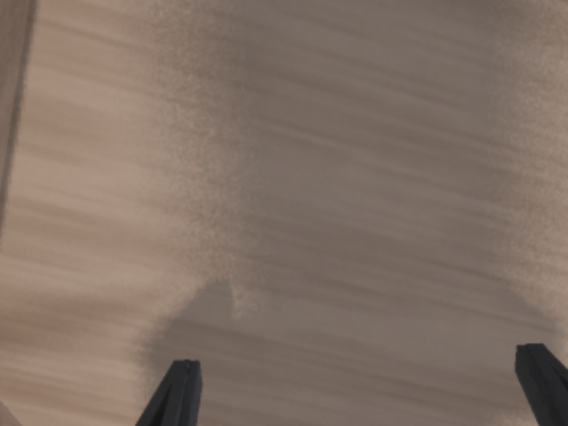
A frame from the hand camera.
Q1. Work out how far the spot at (478, 236) is from the camera's viewpoint. Answer in meters. Leave out the unit.
A1. 0.216

Q2. What depth would a depth sensor at the camera report for the tray @ (368, 207)? Answer in meters. Leave out the unit.
A2. 0.212

Q3. What's nearer the camera in this picture, the spot at (156, 46) or the spot at (80, 337)?
A3. spot at (156, 46)

